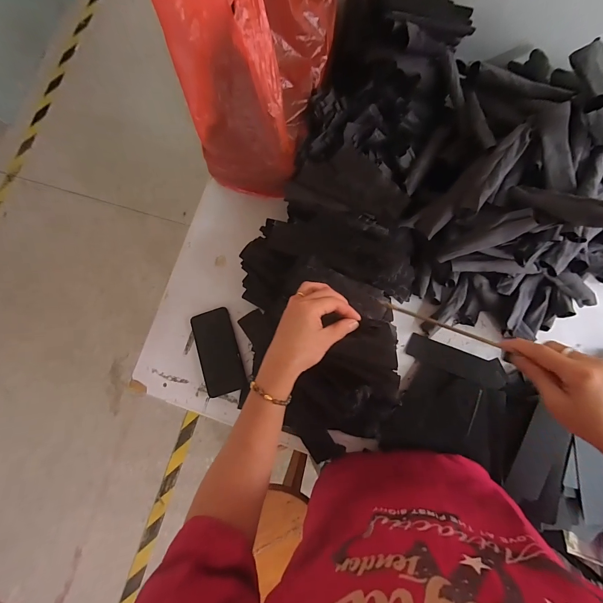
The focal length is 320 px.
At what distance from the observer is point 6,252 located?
64.93 inches

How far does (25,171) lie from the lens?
5.465 feet

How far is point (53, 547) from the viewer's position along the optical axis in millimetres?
1359

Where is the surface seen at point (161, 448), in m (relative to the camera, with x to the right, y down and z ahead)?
(-0.611, 0.641, 1.392)

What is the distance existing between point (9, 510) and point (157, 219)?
1.47 meters

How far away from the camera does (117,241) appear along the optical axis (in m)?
1.62

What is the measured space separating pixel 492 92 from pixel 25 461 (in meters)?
2.17

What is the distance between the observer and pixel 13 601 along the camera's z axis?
130.3 centimetres

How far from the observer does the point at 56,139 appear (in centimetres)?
168.9

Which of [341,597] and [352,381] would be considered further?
[352,381]

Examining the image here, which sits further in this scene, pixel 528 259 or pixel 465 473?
pixel 528 259

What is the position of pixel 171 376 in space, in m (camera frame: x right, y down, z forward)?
(-0.261, 0.152, 0.643)

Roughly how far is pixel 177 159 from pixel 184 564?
76.18 inches

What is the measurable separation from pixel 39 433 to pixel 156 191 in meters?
1.31

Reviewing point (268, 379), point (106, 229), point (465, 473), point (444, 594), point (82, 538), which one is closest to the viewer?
point (444, 594)

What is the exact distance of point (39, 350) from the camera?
5.027ft

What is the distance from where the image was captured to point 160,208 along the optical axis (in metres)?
1.68

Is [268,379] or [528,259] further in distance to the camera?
[528,259]

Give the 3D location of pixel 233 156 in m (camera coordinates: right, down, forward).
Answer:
(-0.124, -0.263, 0.582)

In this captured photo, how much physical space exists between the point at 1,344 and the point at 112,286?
597mm

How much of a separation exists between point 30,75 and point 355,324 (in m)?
2.37

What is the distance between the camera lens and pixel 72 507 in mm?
1380

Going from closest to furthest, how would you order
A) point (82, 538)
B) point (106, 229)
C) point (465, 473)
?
point (465, 473), point (82, 538), point (106, 229)
